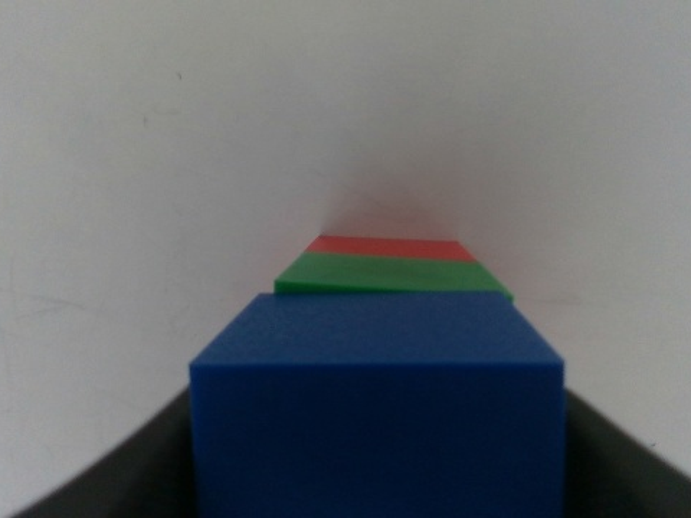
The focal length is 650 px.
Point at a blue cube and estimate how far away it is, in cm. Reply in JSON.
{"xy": [373, 417], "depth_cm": 10.0}
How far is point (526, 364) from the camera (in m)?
0.100
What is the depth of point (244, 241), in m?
0.235
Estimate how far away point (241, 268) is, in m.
0.237
